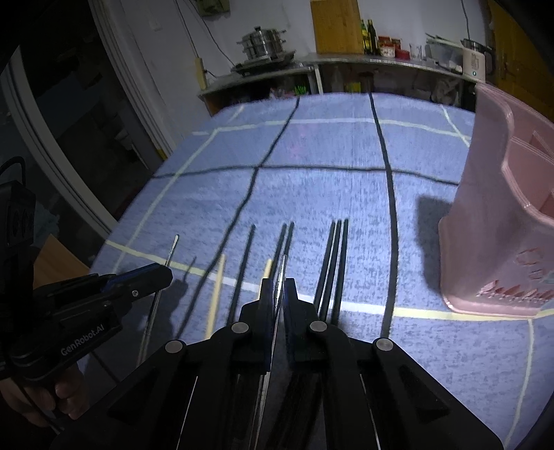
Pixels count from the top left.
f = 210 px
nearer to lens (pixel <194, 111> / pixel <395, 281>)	Pixel <395, 281>
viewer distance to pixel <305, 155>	27.3 cm
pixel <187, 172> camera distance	32.9 cm
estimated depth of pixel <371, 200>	19.9 cm
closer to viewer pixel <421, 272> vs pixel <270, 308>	Pixel <270, 308>
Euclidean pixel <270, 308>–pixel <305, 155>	23.2 cm
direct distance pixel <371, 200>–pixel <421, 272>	8.9 cm
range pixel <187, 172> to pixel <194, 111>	107.6 cm
